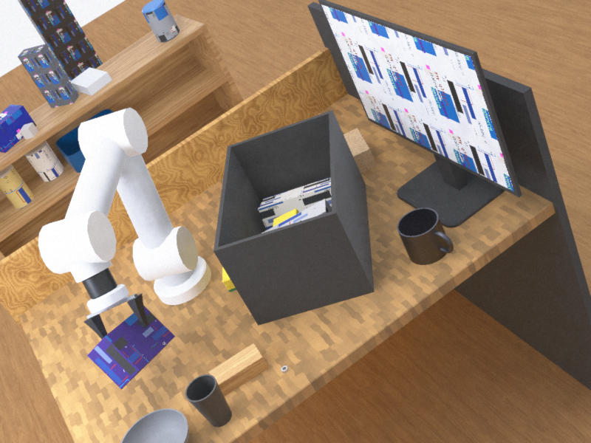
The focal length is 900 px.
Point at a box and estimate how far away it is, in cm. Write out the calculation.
Position in the image: (130, 348)
Edge pixels: (113, 328), (148, 363)
Apparent size = √((148 − 113)² + (363 − 328)²) = 49 px
Real size ≈ 9.5 cm
Depth = focal length × real size ÷ apparent size = 900 × 9.5 ÷ 49 = 174.5 cm
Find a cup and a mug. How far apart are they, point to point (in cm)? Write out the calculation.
Cup: at (209, 400), depth ≈ 168.1 cm
Mug: at (427, 242), depth ≈ 181.6 cm
Offset across the image ≈ 51.5 cm
Depth offset = 181.6 − 168.1 = 13.5 cm
Distance = √(offset across the image² + depth offset²) = √(51.5² + 13.5²) = 53.2 cm
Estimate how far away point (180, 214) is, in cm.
237.6
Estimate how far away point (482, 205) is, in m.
1.913
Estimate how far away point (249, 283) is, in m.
1.842
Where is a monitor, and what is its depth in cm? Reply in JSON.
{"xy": [428, 110], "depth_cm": 183.4}
